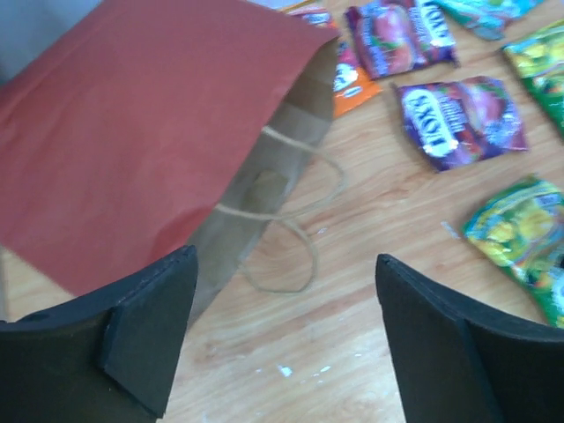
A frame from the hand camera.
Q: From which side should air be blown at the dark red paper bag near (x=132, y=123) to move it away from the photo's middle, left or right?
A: right
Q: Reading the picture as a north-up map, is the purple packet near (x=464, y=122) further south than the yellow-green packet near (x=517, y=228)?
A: no
